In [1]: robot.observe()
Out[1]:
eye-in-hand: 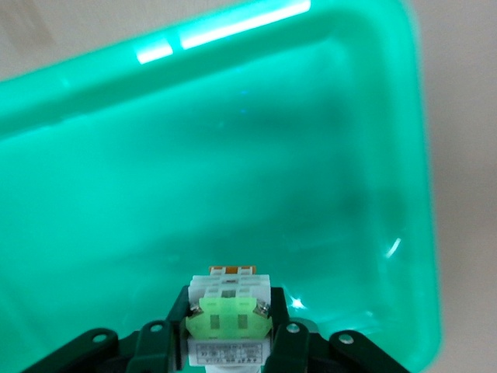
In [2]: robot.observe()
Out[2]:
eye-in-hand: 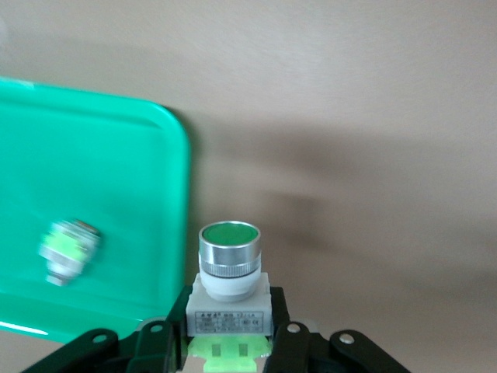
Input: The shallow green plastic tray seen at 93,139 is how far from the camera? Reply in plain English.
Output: 279mm or so.
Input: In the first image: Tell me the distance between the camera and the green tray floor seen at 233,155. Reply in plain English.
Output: The green tray floor seen at 233,155 sits about 192mm away.
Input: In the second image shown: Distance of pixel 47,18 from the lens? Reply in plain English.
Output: It's roughly 250mm from the lens.
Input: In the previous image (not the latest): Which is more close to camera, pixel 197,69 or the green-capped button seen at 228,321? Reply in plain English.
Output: The green-capped button seen at 228,321 is closer to the camera.
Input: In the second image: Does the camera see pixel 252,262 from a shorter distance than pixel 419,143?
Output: Yes.
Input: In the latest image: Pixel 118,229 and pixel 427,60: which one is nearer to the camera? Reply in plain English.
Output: Pixel 427,60 is closer to the camera.
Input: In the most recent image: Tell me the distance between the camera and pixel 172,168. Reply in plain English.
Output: It's about 263mm away.
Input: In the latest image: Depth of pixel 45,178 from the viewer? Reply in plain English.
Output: Somewhere near 300mm.
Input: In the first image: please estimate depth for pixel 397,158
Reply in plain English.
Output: It's 177mm away.
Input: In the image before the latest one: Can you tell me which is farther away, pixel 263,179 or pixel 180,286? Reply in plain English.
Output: My answer is pixel 180,286.
